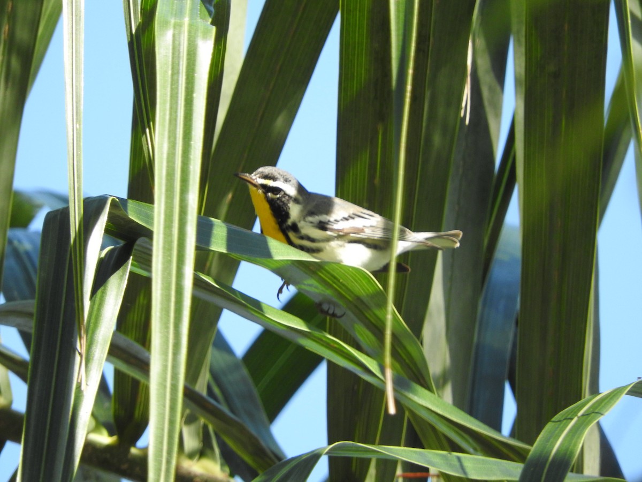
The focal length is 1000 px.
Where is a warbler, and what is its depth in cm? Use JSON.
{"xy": [331, 224], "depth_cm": 54.0}
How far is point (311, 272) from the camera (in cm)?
35.6
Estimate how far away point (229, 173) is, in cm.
42.3
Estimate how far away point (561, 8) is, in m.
0.374
